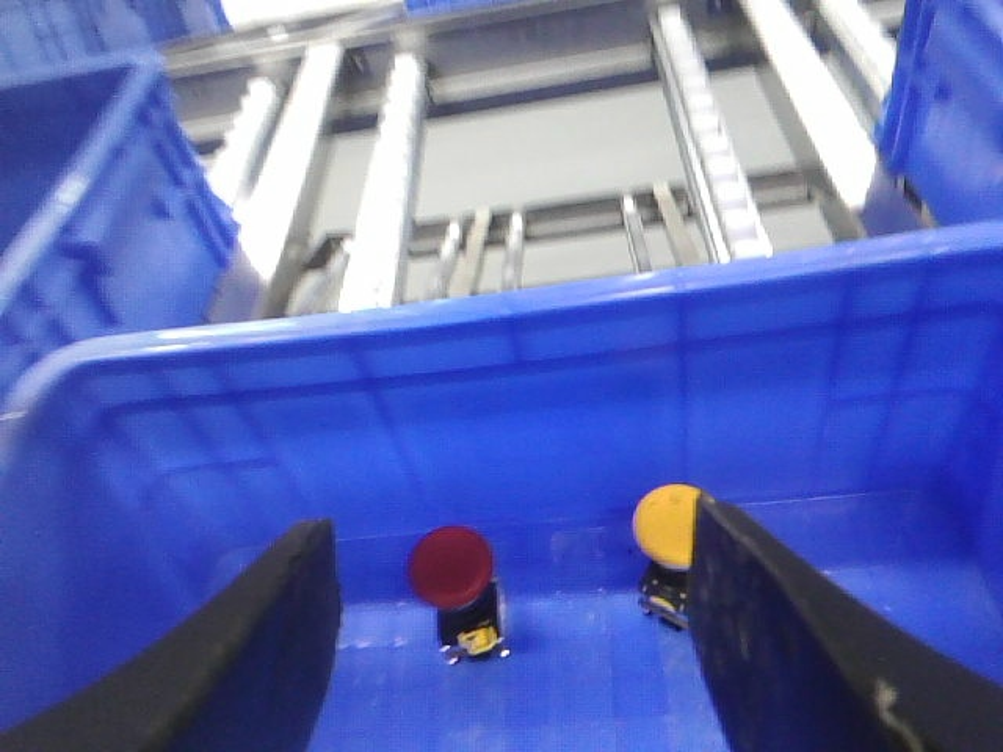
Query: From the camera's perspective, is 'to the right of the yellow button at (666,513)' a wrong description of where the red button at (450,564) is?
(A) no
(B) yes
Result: (B)
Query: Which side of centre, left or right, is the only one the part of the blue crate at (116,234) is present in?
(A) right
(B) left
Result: (B)
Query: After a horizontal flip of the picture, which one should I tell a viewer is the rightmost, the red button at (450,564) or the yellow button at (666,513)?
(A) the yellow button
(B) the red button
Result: (B)
